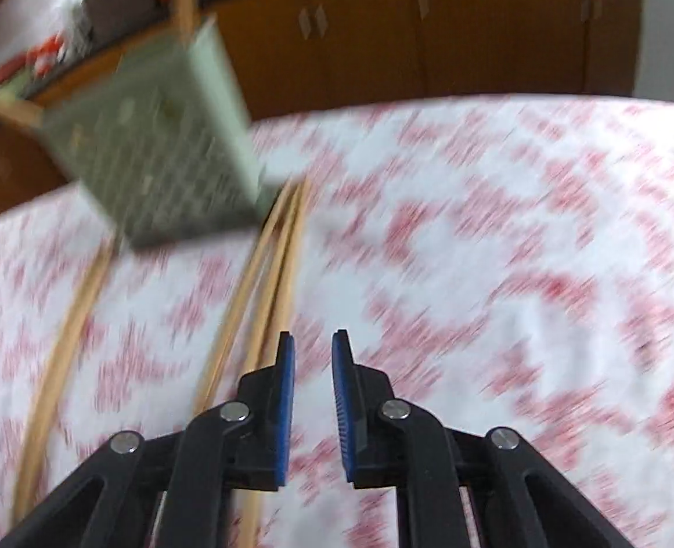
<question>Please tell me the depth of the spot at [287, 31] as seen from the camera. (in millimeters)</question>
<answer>1070</answer>
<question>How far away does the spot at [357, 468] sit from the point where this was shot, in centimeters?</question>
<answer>6.9</answer>
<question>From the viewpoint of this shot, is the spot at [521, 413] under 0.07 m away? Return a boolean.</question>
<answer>false</answer>
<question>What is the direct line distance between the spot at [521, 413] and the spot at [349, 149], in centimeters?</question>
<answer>24.5</answer>
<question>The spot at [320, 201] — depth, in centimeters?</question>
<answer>26.0</answer>
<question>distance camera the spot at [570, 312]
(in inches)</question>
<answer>6.6</answer>
